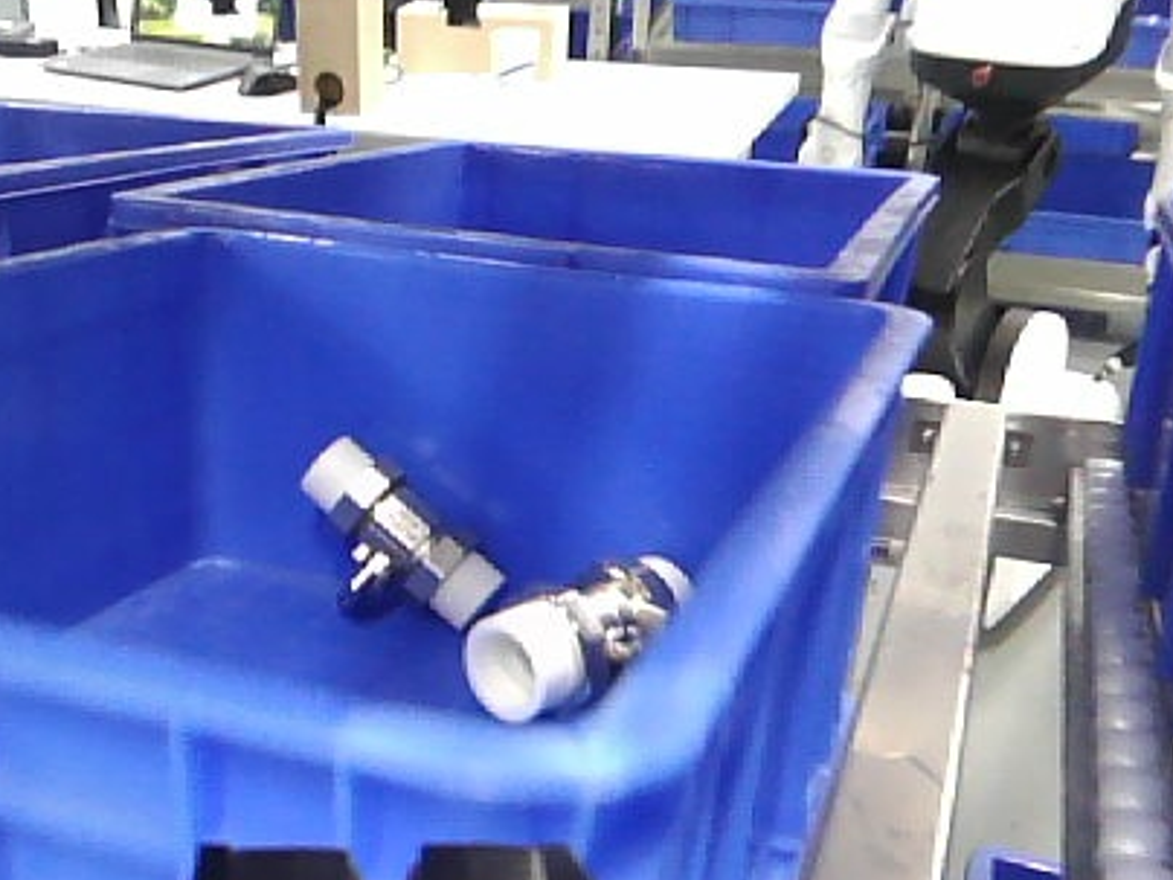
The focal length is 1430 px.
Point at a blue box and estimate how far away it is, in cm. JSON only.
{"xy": [663, 216], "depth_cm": 93.3}
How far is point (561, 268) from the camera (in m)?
0.576
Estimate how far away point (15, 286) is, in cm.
53.1
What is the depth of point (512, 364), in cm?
59.8
